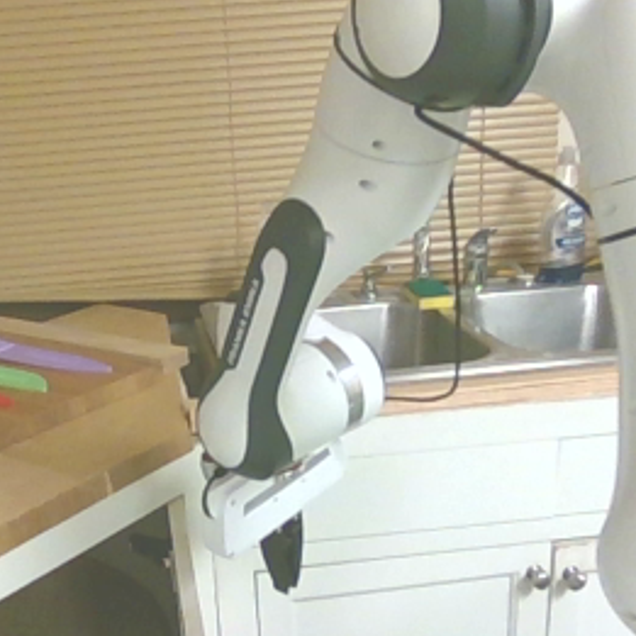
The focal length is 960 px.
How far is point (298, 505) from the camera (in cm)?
102.3
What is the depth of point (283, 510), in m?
1.007
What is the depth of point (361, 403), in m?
0.854
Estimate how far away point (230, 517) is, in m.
0.949
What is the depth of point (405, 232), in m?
0.719
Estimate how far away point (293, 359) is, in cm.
76.3
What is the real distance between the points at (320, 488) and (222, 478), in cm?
14.3
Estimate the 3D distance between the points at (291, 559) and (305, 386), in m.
0.292
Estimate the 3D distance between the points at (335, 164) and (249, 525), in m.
0.407
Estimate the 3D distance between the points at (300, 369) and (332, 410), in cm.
4.5
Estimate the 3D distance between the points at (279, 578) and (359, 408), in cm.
28.1
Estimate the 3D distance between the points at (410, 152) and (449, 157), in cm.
4.1
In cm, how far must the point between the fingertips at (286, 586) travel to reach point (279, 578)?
2.2
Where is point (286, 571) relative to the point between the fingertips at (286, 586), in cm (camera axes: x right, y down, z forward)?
-0.2, -2.0, -2.6
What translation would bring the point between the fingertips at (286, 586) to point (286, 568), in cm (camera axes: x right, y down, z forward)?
-0.2, -2.3, -2.7
